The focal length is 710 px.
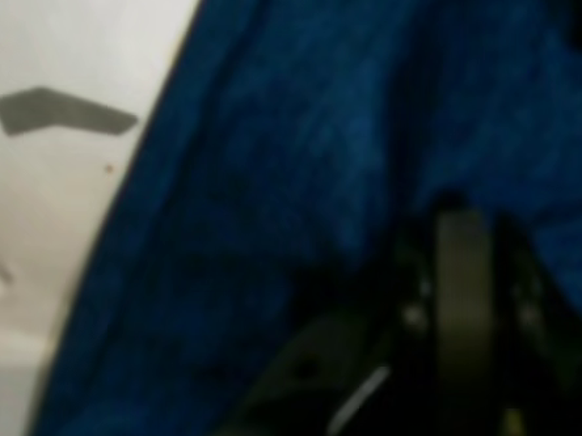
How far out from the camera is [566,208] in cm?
10.8

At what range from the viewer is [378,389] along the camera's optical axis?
0.085 m

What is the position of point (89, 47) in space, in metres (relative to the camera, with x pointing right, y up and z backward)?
(-0.029, 0.026, -0.123)

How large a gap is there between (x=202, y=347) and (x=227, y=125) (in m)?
0.035

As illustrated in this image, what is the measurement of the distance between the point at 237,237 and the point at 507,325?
0.043 meters

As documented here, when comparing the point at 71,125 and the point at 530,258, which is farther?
the point at 71,125

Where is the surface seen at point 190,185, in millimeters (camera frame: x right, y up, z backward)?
(-14, 5, -117)

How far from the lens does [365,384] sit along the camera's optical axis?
8.3 centimetres

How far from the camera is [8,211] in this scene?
122 millimetres

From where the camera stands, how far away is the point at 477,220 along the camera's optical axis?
0.106 metres

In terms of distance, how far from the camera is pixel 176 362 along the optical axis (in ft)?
0.369

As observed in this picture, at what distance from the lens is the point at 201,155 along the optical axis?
11.8cm

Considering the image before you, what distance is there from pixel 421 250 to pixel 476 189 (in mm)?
14

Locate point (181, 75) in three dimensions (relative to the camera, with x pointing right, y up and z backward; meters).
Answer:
(-0.016, 0.022, -0.121)

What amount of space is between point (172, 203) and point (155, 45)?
0.026 metres

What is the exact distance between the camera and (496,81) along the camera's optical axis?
0.112 m

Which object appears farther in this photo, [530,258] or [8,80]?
[8,80]

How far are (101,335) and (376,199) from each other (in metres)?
0.047

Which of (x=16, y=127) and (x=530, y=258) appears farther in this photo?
(x=16, y=127)

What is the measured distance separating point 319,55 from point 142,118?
29 millimetres

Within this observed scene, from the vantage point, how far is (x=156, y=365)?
0.370ft
